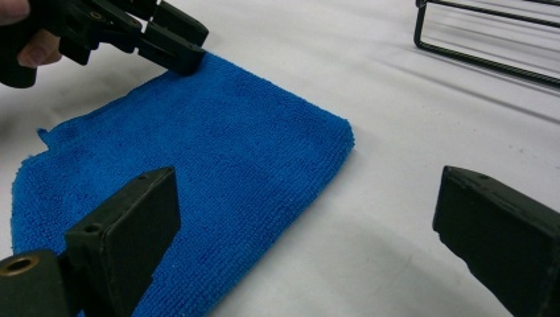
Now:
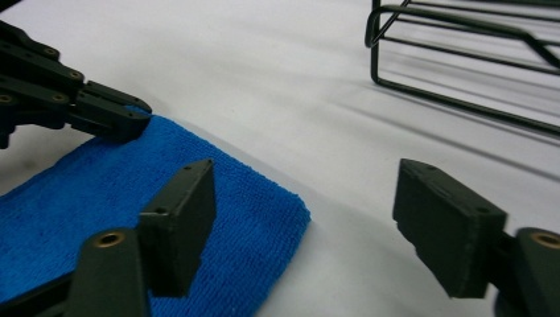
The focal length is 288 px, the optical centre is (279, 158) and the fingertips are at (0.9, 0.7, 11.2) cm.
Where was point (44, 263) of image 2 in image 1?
[126, 164]
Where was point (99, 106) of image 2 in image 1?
[166, 34]
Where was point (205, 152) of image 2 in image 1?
[264, 87]
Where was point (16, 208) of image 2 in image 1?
[97, 125]
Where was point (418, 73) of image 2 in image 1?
[458, 40]
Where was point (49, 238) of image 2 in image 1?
[128, 147]
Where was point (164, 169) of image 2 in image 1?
[225, 101]
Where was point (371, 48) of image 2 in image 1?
[420, 8]
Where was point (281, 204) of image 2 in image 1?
[333, 126]
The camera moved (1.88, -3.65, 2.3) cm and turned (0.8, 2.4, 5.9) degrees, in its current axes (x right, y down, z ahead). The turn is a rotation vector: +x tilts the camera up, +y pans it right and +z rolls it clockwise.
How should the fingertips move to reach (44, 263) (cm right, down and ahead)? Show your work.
In image 1: (126, 164)
Lens distortion: small
With the camera's turn undone = (126, 164) rotated by (-0.8, -2.4, -5.9) degrees = (112, 185)
Parallax in y = 185 - 263 = -78 px
Pixels from centre = 185 - 158 = 27 px
Depth = (focal length * move down - pixels from centre * move ahead) / parallax = (288 * (-3.65) - 27 * 2.3) / (-78) = (-1051.2 - 62.1) / (-78) = -1113.3 / (-78) = 14.3 cm
Right of the camera: about -11.8 cm
Down from the camera: about 5.3 cm
Offset = (right, down, depth) - fingertips = (-11.8, 5.3, 14.3) - (0.9, 0.7, 11.2) = (-12.7, 4.6, 3.1) cm
Would the fingertips close on that exact spot? no
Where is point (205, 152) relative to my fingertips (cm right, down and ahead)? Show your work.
In image 1: (264, 87)
Lens distortion: small
With the camera's turn undone = (264, 87) rotated by (-0.8, -2.4, -5.9) degrees = (245, 94)
Parallax in y = 94 - 152 = -58 px
Pixels from centre = 94 - 158 = -64 px
Depth = (focal length * move down - pixels from centre * move ahead) / parallax = (288 * (-3.65) - (-64) * 2.3) / (-58) = (-1051.2 - (-147.2)) / (-58) = -904 / (-58) = 15.6 cm
Right of the camera = (x - centre x) * depth / focal length = (205 - 279) * 15.6 / 288 = -4.0 cm
Down from the camera = (y - centre y) * depth / focal length = (152 - 158) * 15.6 / 288 = -0.3 cm
Offset = (right, down, depth) - fingertips = (-4.0, -0.3, 15.6) - (0.9, 0.7, 11.2) = (-4.9, -1.0, 4.4) cm
Would the fingertips close on that exact spot? no
